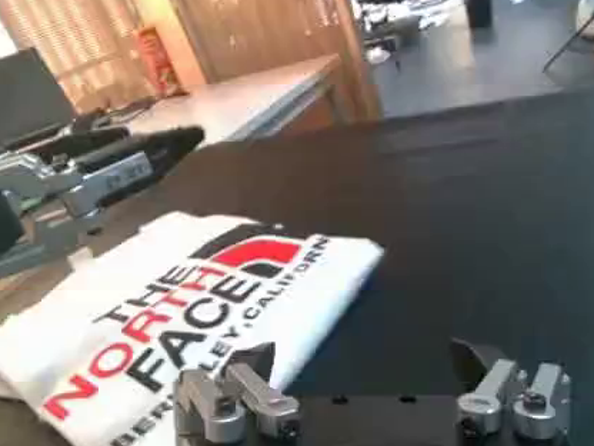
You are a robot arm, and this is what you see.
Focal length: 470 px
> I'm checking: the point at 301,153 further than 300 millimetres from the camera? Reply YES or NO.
YES
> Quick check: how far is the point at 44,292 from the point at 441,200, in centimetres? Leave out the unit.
45.9
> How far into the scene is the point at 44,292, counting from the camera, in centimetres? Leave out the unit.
56.2
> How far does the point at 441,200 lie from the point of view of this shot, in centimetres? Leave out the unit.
44.6
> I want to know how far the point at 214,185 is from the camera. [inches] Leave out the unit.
27.7
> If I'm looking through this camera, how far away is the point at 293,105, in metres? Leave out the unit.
1.145
